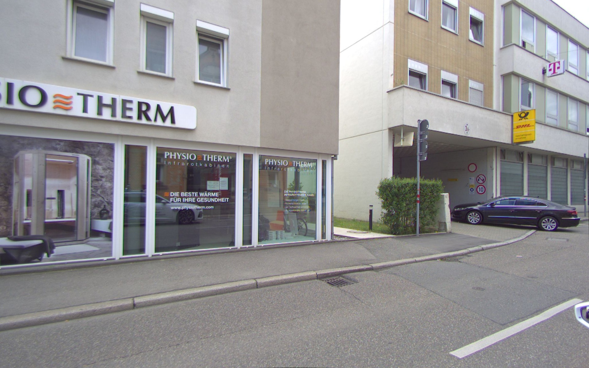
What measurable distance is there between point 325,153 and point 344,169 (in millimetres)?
7019

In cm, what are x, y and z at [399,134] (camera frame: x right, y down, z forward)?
(444, -215, 1301)

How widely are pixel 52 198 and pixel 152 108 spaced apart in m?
2.54

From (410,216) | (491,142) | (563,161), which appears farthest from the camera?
(563,161)

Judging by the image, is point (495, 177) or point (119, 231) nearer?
point (119, 231)

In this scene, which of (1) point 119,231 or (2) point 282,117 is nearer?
(1) point 119,231

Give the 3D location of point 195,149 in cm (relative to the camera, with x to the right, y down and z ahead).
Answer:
(-250, -87, 747)

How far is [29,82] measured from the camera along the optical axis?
5432mm

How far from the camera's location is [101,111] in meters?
6.02

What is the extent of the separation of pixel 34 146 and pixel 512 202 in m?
16.6

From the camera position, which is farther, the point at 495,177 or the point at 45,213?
the point at 495,177

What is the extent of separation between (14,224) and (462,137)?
17.6m

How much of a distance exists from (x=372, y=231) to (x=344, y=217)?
15.8 feet

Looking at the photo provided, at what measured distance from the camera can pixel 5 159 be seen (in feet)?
18.1

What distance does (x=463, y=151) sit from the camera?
63.2 feet

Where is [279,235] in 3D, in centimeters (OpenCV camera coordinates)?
(-50, 136, 869)

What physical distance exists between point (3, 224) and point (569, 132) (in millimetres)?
29518

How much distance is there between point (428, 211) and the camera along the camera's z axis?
10.7 metres

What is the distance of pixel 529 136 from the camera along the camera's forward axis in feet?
53.1

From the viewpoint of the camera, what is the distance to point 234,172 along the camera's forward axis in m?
7.67

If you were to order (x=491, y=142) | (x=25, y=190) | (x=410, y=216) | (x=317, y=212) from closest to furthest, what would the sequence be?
(x=25, y=190), (x=317, y=212), (x=410, y=216), (x=491, y=142)

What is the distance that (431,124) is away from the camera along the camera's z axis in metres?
13.6

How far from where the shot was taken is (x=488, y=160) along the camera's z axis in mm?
17983
